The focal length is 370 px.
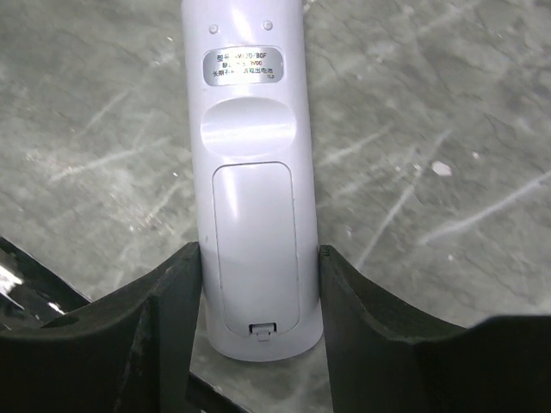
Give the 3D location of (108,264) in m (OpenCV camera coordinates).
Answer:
(-0.069, 0.024, 0.154)

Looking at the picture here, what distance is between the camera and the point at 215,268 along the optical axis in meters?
0.133

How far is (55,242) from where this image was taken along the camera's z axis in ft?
0.501

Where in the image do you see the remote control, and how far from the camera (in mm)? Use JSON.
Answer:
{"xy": [255, 171], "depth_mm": 132}

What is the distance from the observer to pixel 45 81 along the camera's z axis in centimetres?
14.6

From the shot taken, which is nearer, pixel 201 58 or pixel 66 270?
pixel 201 58

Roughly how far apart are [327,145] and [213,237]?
2.35 inches

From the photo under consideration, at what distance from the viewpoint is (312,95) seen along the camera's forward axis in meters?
0.150

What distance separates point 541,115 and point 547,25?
0.036 metres

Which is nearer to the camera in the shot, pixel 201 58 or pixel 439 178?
pixel 201 58

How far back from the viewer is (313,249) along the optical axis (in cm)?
13.9

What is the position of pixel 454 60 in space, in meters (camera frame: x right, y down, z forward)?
(0.073, -0.059, 0.151)

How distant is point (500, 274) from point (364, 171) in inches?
2.94

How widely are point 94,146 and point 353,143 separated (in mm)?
105

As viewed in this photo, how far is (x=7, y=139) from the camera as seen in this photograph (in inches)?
5.83

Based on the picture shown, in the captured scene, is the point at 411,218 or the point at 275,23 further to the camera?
the point at 411,218

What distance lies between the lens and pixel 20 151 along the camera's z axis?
0.149 m

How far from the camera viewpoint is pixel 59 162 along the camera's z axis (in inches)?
5.89
